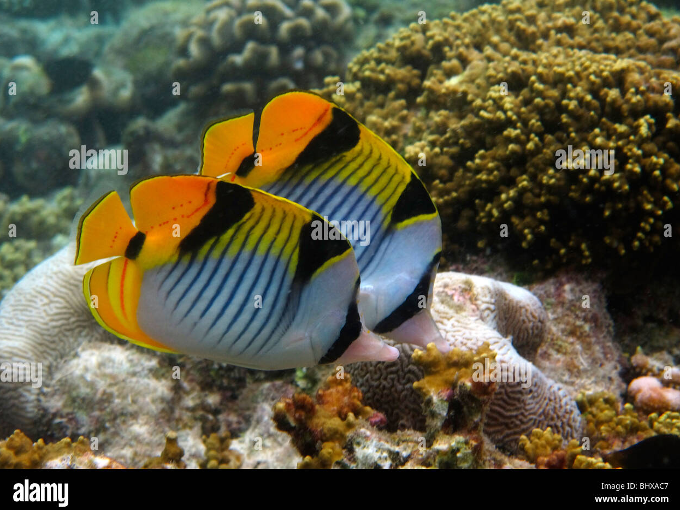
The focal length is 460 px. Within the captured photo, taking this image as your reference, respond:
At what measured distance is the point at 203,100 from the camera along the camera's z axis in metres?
8.38

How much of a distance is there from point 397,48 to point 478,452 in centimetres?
489

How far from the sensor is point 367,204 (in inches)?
64.9

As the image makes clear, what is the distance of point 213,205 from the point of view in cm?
123

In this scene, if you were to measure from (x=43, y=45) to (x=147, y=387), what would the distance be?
42.3 ft

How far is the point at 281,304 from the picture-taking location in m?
1.26

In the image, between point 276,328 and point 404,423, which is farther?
point 404,423

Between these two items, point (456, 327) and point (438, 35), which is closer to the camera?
point (456, 327)

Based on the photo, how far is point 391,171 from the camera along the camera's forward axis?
1675 mm

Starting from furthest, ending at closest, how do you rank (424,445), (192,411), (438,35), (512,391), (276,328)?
(438,35) > (192,411) > (512,391) > (424,445) > (276,328)

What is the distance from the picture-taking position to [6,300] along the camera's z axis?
171 inches

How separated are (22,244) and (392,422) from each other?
7.80m

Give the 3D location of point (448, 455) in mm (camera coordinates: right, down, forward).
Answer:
(500, 926, 2115)

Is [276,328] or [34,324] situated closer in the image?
[276,328]

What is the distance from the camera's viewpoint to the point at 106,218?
116 cm

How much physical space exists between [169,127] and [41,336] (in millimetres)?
5966

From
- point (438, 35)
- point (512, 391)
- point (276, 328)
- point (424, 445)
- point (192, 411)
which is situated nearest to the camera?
point (276, 328)

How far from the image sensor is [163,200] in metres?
1.21

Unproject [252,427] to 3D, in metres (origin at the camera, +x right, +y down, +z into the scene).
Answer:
(-0.63, 1.23, 3.27)

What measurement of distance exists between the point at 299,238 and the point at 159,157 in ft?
27.0

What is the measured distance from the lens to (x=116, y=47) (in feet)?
34.7

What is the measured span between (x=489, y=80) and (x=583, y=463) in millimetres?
3455

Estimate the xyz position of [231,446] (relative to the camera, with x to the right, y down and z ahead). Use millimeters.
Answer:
(-748, 1321, 3149)
